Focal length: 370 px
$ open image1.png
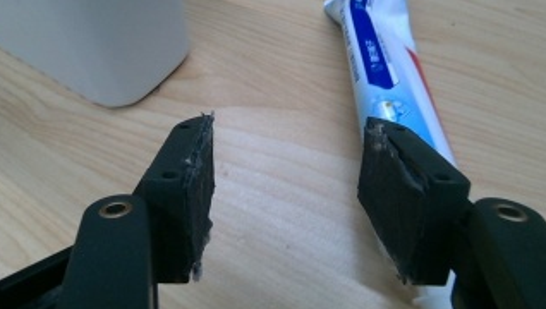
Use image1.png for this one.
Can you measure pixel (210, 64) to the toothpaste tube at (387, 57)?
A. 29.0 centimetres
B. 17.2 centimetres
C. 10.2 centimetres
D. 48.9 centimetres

C

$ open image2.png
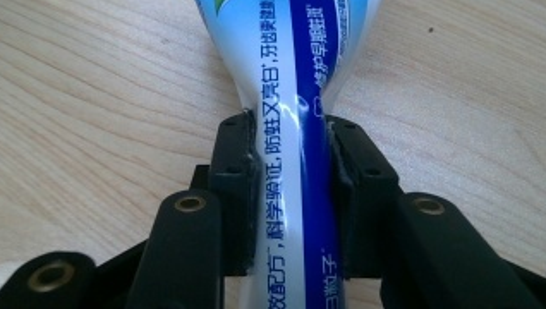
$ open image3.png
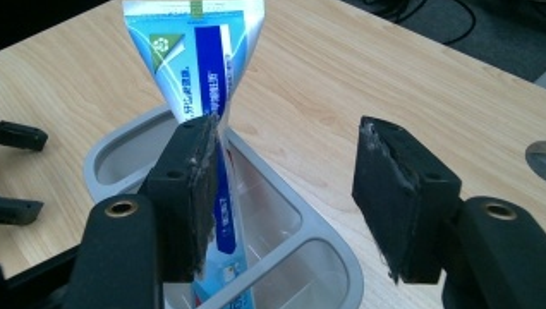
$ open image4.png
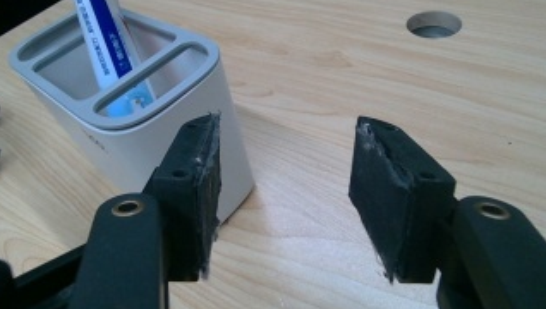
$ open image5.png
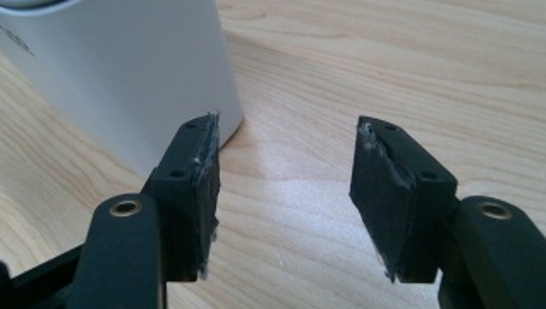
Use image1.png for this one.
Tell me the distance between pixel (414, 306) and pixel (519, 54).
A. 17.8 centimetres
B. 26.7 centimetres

A

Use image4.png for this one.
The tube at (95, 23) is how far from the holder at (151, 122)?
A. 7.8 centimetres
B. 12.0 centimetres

A

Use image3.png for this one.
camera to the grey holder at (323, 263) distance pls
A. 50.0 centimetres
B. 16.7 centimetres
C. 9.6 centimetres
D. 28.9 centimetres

B

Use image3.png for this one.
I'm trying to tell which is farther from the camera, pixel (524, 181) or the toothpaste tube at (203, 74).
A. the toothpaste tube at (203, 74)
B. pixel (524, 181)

B

